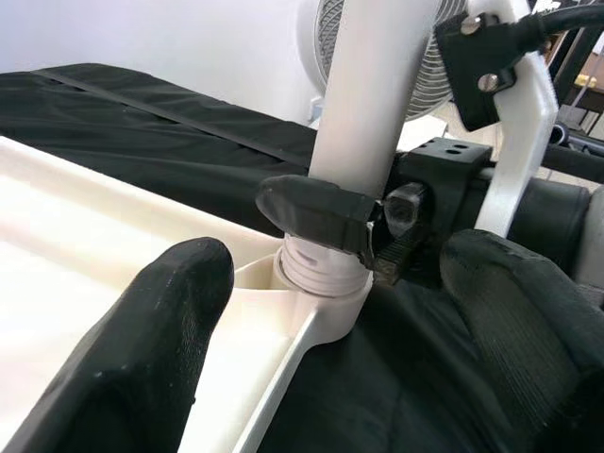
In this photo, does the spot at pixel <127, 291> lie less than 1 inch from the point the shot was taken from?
No
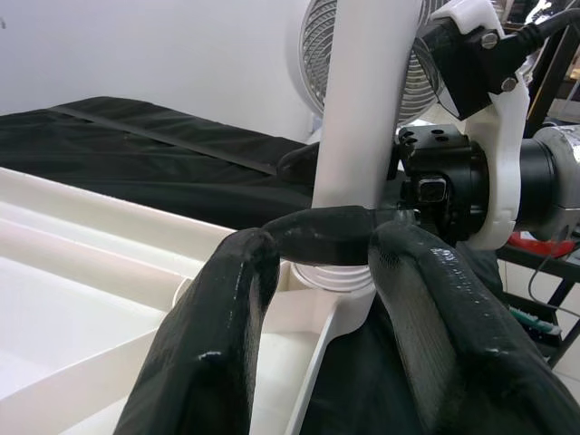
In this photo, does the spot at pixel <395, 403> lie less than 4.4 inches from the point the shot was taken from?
No
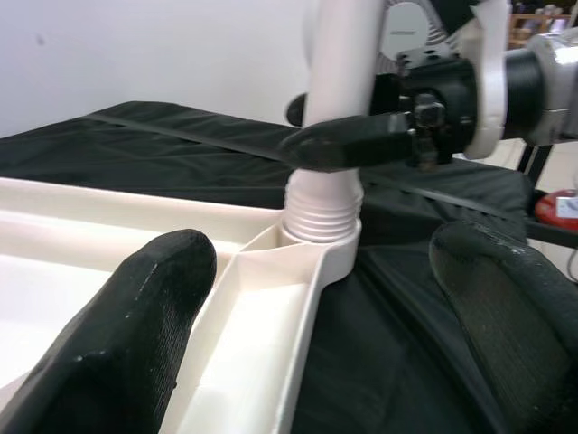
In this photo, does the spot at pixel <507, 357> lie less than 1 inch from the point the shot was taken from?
No
